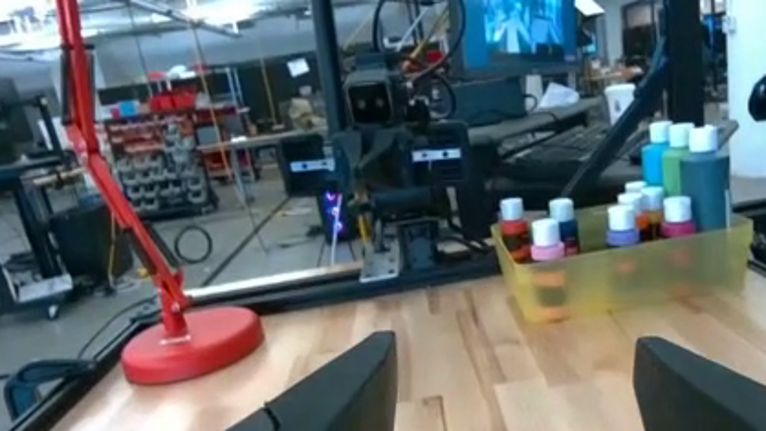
the yellow tray at (601, 279) lateral offset from the jaws ... 10.2 centimeters right.
remaining fingertip advance to the yellow tray at (601, 279) ... 35.6 centimeters.
